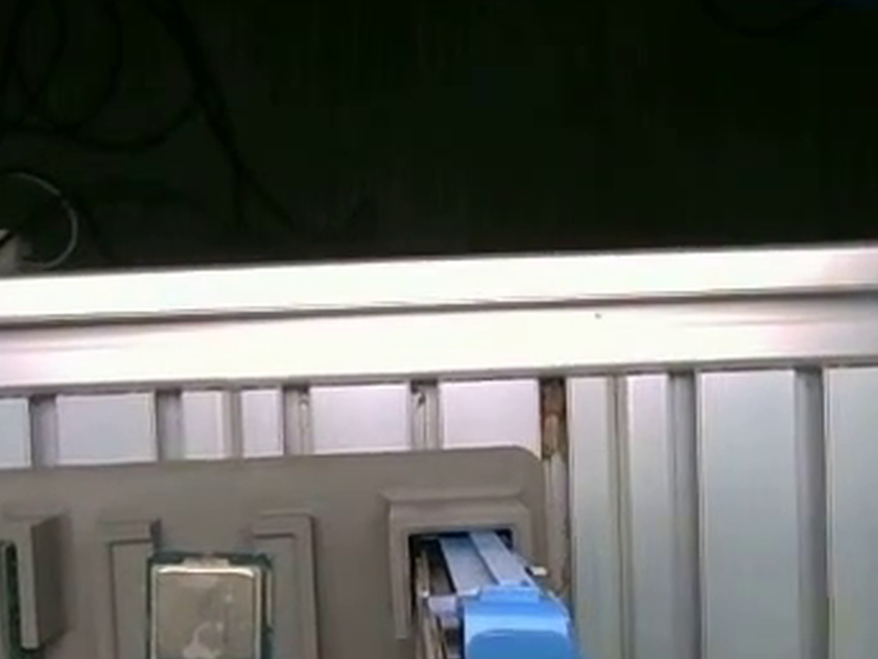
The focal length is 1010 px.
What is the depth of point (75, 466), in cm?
30.9
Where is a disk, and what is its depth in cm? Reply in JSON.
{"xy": [514, 650], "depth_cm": 16.5}
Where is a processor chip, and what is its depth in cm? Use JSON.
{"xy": [208, 616], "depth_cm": 29.5}
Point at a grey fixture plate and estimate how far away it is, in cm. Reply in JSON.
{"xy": [348, 522], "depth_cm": 30.5}
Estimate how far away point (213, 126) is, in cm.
115.2
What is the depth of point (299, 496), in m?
0.306
